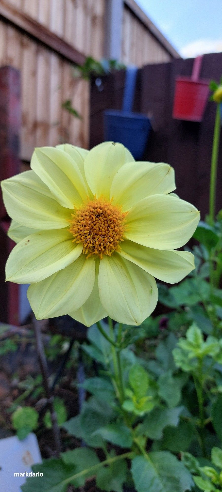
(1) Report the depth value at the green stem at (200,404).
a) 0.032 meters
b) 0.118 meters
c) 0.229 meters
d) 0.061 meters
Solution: c)
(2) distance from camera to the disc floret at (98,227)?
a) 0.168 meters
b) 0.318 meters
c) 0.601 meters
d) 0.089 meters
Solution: a)
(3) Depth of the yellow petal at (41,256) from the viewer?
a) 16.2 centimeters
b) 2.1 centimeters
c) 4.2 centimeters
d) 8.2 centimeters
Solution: a)
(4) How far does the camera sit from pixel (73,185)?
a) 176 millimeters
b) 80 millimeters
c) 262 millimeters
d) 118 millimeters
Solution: a)
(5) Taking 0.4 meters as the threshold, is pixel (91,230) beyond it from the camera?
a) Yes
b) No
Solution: b)
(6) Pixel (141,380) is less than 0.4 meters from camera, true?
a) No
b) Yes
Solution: b)
